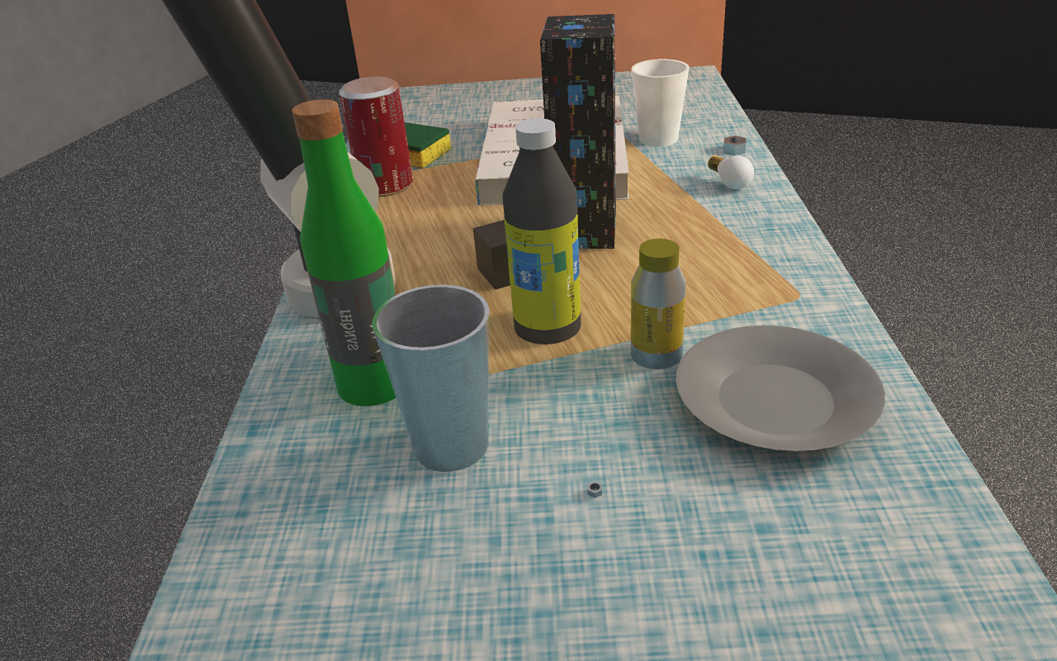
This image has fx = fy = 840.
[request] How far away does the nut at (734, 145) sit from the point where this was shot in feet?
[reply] 3 ft
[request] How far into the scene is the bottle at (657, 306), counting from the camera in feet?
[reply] 2 ft
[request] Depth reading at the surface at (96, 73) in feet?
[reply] 11 ft
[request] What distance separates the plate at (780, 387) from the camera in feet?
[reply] 2 ft
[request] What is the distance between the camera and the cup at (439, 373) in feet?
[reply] 2 ft
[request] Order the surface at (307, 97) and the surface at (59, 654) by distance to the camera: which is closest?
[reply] the surface at (307, 97)
